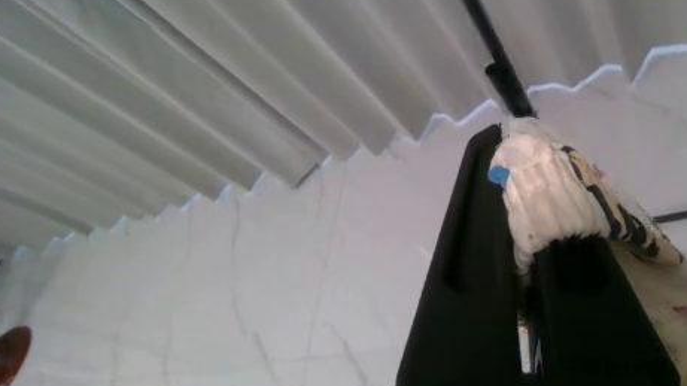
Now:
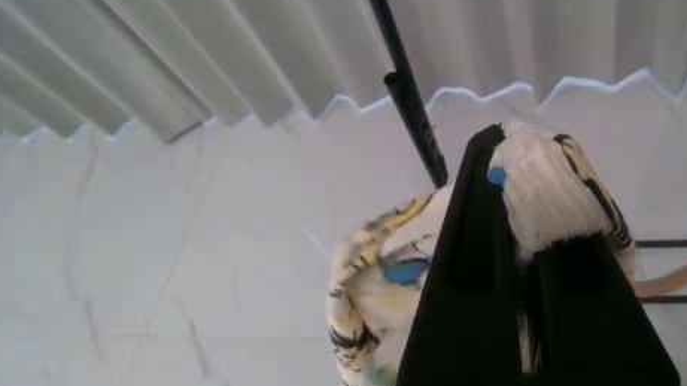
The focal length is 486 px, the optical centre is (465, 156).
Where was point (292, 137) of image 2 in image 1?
[399, 162]
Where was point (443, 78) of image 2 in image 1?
[529, 77]
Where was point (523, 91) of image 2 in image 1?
[613, 72]
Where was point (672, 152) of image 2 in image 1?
out of view
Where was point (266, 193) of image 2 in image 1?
[386, 215]
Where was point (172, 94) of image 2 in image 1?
[292, 143]
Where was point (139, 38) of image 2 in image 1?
[259, 98]
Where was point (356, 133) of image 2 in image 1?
[458, 146]
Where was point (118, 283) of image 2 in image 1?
[278, 316]
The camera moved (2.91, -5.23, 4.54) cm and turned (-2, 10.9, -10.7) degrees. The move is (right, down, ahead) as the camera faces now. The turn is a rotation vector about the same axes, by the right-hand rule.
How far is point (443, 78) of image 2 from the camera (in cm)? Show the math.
In image 1: (529, 77)
Lens distortion: small
With the camera's turn undone = (529, 77) rotated by (2, -10.9, 10.7) degrees = (452, 65)
Parallax in y = 65 - 78 = -13 px
Pixels from centre = 65 - 156 = -91 px
Depth = (focal length * move down - pixels from centre * move ahead) / parallax = (486 * (-5.23) - (-91) * 4.54) / (-13) = (-2541.78 - (-413.14)) / (-13) = -2128.64 / (-13) = 163.7 cm
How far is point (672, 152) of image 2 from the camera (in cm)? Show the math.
In image 1: out of view, so can't triangulate
Depth by eye ≈ 137.4 cm
